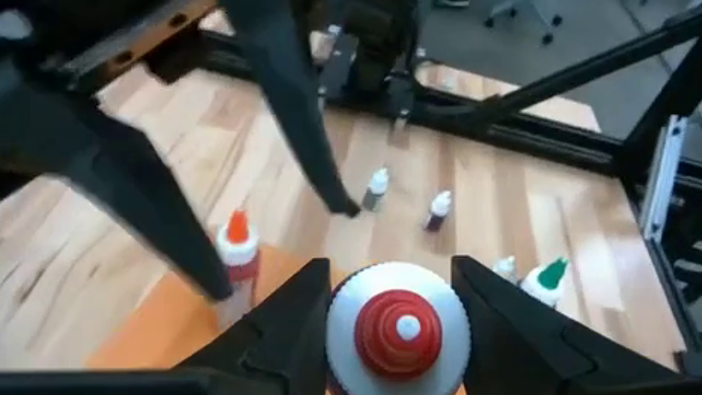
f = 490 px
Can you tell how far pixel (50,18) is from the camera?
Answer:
Looks like 13.4cm.
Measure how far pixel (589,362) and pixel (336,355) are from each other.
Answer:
4.3cm or so.
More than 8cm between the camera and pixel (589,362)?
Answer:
No.
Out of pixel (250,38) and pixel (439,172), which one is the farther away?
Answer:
Pixel (439,172) is more distant.
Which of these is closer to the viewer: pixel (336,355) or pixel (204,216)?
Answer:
That would be pixel (336,355).
